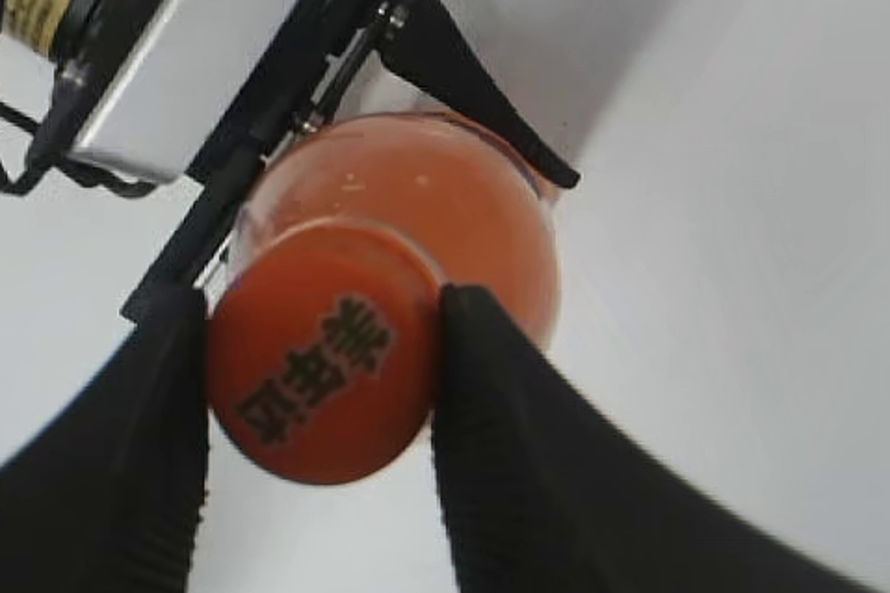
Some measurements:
Question: the cap at pixel column 322, row 374 less than 19 millimetres from the end effector fingertips
Reply YES or NO.
Answer: YES

